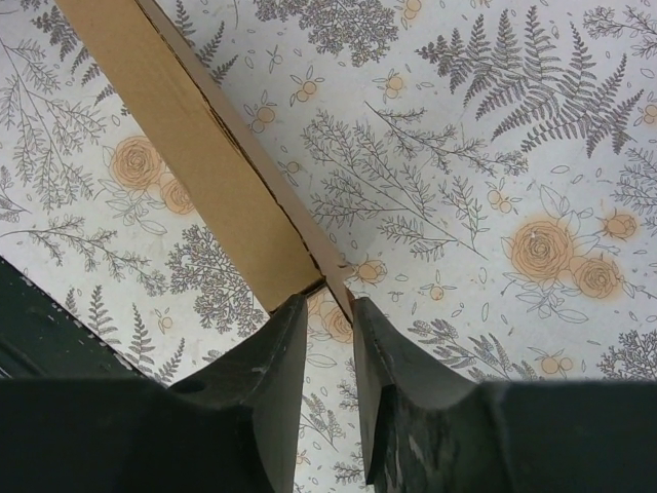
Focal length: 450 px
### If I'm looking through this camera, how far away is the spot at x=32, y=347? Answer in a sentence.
The depth of the spot at x=32, y=347 is 313 mm.

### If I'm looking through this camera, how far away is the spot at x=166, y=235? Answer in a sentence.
The depth of the spot at x=166, y=235 is 315 mm.

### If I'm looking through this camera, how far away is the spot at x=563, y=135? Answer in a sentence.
The depth of the spot at x=563, y=135 is 306 mm.

